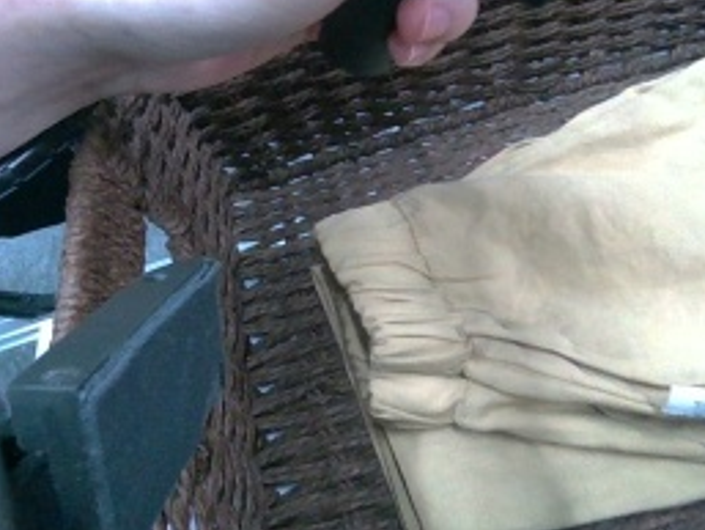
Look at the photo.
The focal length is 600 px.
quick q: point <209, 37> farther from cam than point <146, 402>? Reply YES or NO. YES.
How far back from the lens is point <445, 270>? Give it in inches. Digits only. 9.5
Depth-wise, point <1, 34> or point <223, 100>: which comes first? point <1, 34>
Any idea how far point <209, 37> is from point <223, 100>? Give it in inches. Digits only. 6.0
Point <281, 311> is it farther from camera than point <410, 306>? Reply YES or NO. YES.
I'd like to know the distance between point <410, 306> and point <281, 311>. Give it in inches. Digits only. 3.2
